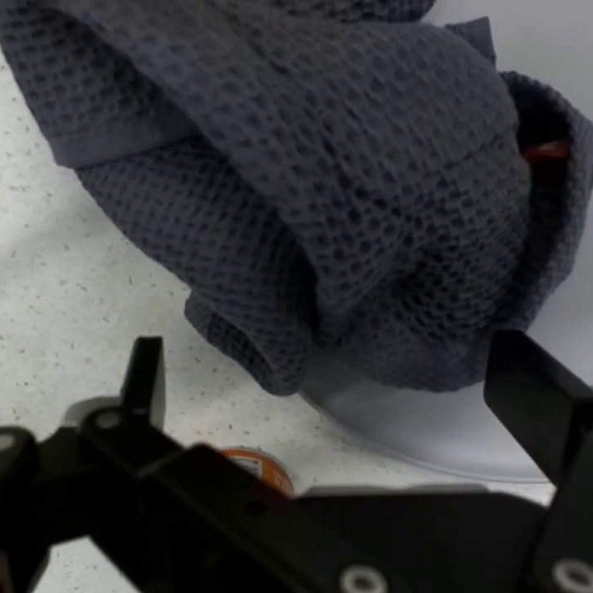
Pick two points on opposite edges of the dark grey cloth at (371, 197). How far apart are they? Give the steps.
Physical size: about 14.5 cm
Endpoints: (93, 197), (590, 197)
Size in pixels = 590 - 93 = 497 px
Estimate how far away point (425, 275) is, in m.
0.169
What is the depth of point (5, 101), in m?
0.232
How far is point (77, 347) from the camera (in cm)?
27.5
